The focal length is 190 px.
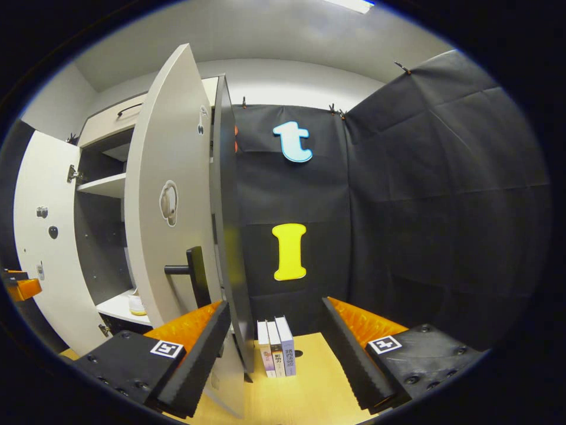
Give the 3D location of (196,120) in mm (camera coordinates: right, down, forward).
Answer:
(-148, -186, 271)

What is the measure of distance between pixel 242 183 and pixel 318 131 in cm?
59.0

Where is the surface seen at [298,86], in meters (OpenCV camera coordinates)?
(0.130, -1.031, 1.083)

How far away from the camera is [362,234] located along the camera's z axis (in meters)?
0.952

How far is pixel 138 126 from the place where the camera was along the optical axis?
11.7 centimetres

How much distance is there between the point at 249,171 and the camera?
926 millimetres

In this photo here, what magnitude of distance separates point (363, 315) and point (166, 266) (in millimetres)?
168

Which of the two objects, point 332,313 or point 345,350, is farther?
point 332,313

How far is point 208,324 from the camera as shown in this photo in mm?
95

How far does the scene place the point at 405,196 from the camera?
66.9cm

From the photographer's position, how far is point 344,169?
1051 mm

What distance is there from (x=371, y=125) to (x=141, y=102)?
3.319 ft

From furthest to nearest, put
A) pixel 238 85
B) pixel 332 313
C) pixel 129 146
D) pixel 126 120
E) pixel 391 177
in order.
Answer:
pixel 238 85 > pixel 391 177 > pixel 129 146 > pixel 126 120 > pixel 332 313

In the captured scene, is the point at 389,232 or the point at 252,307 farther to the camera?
the point at 252,307

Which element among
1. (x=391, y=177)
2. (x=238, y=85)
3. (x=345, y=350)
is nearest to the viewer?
(x=345, y=350)

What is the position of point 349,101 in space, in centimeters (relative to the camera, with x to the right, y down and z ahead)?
(51.7, -95.1, 114.9)

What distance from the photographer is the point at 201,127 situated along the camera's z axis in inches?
12.18

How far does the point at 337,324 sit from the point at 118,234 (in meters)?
0.835

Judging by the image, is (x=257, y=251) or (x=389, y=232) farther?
(x=257, y=251)

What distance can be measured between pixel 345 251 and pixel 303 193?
17.51 inches

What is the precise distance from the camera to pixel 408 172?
645mm

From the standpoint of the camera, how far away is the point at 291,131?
99.3 cm

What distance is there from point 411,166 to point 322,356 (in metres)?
0.950
